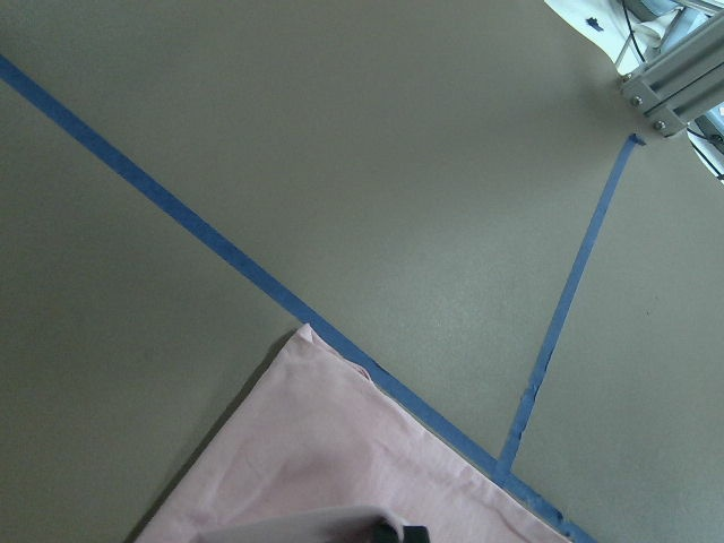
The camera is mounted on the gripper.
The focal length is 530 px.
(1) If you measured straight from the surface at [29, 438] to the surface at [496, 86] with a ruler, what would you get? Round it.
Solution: ~0.39 metres
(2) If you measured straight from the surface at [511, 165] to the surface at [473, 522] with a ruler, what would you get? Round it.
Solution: ~0.25 metres
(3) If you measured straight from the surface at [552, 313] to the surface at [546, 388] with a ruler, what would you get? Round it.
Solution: ~0.05 metres
